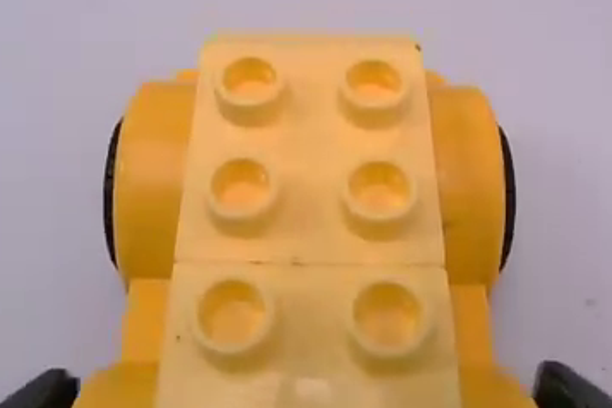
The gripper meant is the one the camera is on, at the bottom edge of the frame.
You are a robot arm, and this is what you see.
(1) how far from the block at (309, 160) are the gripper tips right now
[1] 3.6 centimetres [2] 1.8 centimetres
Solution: 1
